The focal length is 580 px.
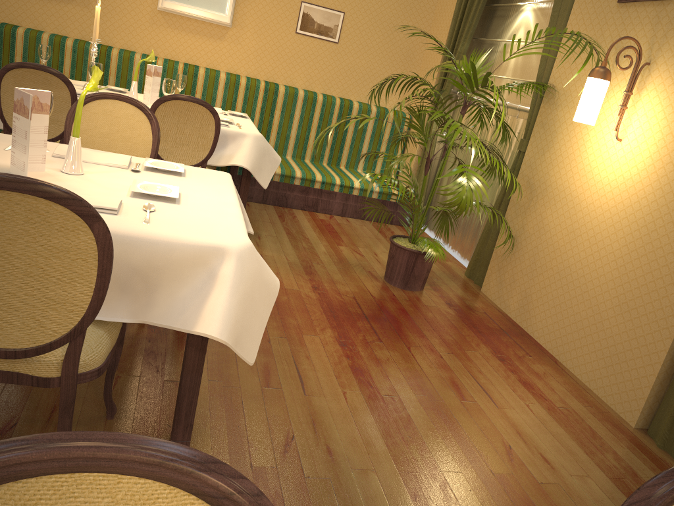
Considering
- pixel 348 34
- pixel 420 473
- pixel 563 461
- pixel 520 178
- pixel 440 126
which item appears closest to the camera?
pixel 420 473

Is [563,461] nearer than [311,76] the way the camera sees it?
Yes

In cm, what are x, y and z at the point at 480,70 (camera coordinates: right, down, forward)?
(88, -112, 358)

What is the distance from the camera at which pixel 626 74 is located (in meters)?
3.21

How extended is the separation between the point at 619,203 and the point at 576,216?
33cm

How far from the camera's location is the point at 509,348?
3.42m

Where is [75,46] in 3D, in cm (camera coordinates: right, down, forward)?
(-228, -180, 509)

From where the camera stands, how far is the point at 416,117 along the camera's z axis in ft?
12.5

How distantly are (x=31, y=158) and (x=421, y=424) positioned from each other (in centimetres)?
179

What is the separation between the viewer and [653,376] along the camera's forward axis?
9.10 feet

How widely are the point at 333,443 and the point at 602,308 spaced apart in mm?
1782

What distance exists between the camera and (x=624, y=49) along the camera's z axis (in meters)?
2.99

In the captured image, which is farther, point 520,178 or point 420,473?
point 520,178

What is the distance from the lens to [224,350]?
8.73ft

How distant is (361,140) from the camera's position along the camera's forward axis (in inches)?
235

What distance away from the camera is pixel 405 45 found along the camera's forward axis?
19.4 feet

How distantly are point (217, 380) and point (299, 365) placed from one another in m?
0.42

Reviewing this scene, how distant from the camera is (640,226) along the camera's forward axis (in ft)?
9.76

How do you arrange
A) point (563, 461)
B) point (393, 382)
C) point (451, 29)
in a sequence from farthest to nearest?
point (451, 29) > point (393, 382) > point (563, 461)

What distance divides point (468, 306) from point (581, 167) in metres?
1.15

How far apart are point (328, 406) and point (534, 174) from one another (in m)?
2.32

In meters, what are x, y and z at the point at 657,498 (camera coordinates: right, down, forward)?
(0.38, 0.29, 0.70)

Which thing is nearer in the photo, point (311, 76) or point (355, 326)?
point (355, 326)
